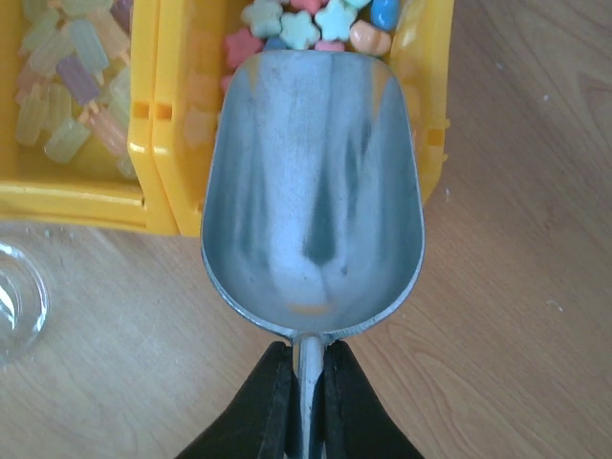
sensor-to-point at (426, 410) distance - 247 mm.
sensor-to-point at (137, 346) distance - 241 mm.
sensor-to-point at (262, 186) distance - 110 mm.
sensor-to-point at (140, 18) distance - 151 mm.
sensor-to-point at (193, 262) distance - 237 mm.
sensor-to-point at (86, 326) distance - 239 mm.
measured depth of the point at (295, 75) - 123 mm.
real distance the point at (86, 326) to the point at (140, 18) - 188 mm.
